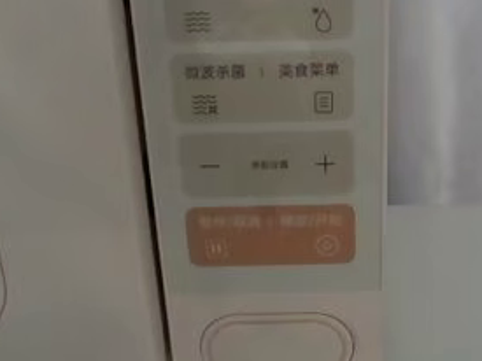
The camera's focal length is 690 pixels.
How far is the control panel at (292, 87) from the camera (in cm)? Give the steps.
Actual span ≈ 7.9 cm
Opposite edges: (142, 89), (385, 86)
Span in the image = √((385 − 142)² + (89 − 86)²) = 243 px
Depth = focal length × actual span ÷ span in the image = 690 × 7.9 ÷ 243 = 22.4 cm
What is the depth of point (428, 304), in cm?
36.5
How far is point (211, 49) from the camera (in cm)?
22.0
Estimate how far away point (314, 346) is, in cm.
26.3
